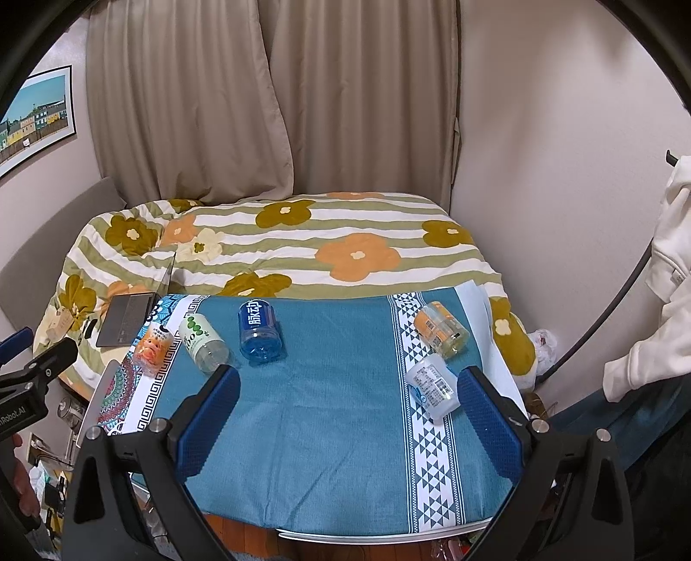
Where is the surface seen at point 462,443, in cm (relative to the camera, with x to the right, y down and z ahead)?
(16.1, 20.6, 29.9)

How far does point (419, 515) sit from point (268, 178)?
59.33 inches

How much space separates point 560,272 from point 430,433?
71.8cm

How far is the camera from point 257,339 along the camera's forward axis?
37.5 cm

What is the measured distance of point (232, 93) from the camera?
96.0 cm

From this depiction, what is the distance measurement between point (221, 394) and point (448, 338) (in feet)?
1.149

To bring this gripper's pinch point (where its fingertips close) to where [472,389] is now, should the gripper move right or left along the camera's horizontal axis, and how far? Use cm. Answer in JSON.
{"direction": "right", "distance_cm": 5.1}

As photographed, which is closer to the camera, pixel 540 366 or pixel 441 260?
pixel 540 366

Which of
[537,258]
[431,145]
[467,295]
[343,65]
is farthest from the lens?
[431,145]

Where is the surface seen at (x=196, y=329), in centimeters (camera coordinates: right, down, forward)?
(-24.3, 5.7, 38.0)

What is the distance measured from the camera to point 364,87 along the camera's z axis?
1069 mm

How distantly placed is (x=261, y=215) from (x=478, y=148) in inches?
43.30

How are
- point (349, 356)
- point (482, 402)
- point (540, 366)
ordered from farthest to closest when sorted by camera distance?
point (540, 366)
point (349, 356)
point (482, 402)

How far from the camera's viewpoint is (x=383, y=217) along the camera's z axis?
3.723ft

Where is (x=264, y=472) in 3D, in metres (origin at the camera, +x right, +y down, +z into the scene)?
(-0.106, 0.231, 0.276)

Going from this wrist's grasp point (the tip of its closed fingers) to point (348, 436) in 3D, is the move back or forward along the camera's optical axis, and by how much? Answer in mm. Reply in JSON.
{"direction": "forward", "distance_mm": 191}

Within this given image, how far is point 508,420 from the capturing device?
0.069 metres

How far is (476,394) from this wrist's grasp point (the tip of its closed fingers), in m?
0.063

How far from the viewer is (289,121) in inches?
45.36

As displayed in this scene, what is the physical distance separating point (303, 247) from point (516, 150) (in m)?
0.936

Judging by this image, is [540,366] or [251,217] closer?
[540,366]

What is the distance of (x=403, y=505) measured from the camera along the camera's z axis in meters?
0.243

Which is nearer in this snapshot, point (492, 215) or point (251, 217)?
point (492, 215)

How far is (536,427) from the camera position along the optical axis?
6.3 centimetres

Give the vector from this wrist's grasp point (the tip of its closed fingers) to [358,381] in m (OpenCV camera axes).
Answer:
(0.017, 0.094, 0.256)

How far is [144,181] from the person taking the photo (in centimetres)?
118.2

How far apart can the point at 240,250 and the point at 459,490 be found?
3.398 ft
